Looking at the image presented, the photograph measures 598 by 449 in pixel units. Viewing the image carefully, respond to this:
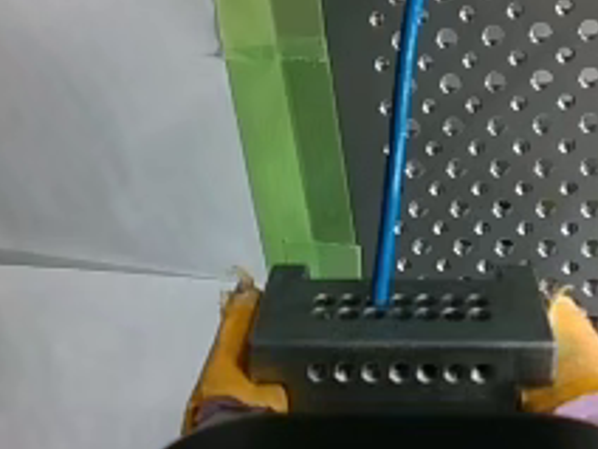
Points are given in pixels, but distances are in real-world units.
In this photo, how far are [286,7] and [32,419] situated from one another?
0.327 meters

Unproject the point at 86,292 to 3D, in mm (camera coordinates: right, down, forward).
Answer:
(-118, 38, 491)

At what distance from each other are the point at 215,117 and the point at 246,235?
0.207ft

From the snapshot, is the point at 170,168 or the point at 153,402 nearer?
the point at 170,168

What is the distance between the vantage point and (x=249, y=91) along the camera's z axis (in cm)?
40.2

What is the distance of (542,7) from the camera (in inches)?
13.46

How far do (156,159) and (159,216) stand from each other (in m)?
0.032

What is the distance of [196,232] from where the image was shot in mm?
446

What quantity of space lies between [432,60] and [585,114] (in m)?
0.070

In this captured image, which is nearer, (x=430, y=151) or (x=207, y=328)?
(x=430, y=151)

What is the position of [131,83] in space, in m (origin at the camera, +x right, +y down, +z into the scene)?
(-0.081, -0.068, 0.422)

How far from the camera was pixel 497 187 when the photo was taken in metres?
0.381

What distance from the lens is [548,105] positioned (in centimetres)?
35.8

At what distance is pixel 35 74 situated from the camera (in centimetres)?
43.9

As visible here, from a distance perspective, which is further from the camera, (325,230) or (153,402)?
(153,402)

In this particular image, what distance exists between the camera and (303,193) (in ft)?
1.363

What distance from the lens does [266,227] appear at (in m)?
0.430
